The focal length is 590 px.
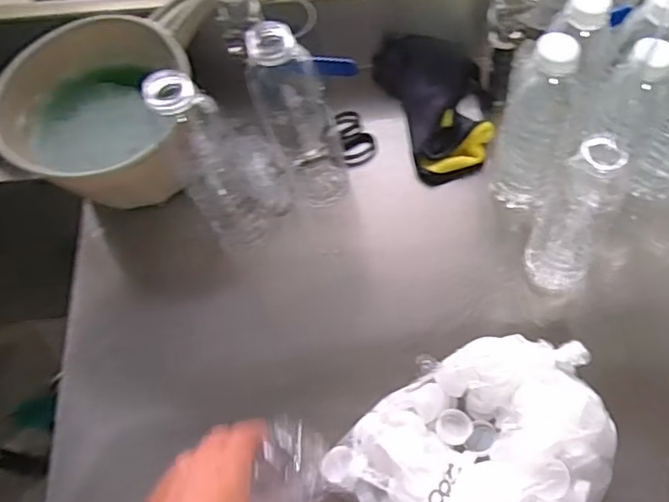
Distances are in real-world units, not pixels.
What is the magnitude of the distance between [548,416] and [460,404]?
0.091 m

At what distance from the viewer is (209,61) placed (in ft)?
2.163

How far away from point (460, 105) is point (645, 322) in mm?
348

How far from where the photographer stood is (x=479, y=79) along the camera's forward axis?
0.668 metres

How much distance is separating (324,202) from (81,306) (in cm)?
25.2

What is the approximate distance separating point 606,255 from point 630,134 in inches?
8.79

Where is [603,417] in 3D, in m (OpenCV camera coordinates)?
(0.217, 0.134, 0.431)

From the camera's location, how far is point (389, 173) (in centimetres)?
64.6

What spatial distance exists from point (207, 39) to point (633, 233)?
51.4 centimetres

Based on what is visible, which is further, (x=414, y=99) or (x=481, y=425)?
(x=414, y=99)

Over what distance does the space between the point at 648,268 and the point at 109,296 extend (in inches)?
23.26

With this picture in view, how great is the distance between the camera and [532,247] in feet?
1.743

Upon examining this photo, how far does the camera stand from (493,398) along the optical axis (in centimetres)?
47.7

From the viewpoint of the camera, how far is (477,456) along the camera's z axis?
485 mm

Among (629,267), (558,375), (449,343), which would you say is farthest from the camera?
(629,267)

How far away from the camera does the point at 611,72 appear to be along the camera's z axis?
48.4 cm

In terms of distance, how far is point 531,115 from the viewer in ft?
1.743

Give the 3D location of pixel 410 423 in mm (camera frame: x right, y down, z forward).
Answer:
(68, 149, 494)

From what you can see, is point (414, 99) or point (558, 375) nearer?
point (558, 375)

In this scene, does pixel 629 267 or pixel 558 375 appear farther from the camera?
pixel 629 267

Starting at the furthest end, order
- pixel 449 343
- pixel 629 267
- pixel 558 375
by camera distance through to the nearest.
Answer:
pixel 629 267 → pixel 449 343 → pixel 558 375

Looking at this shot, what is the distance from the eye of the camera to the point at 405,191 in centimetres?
63.3

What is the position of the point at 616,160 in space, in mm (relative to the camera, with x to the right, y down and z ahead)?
(203, -65, 393)
